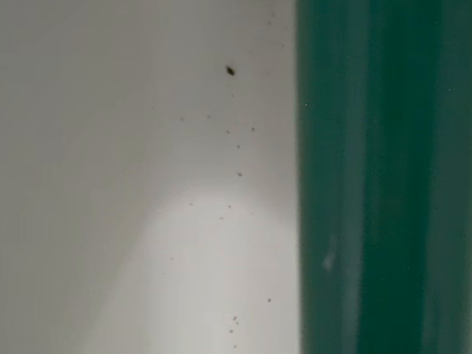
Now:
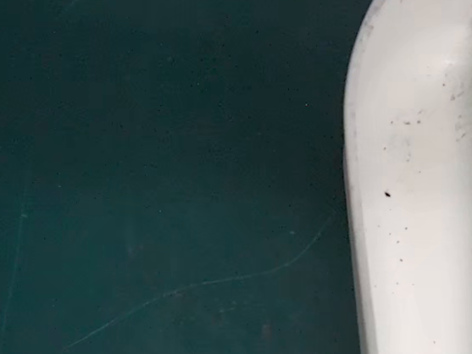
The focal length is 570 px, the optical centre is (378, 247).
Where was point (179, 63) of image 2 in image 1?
out of view
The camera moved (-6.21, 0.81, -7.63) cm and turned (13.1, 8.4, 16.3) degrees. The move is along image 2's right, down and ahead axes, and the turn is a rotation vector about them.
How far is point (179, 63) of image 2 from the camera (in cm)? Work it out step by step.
In image 1: out of view, so can't triangulate
Depth: about 20.1 cm
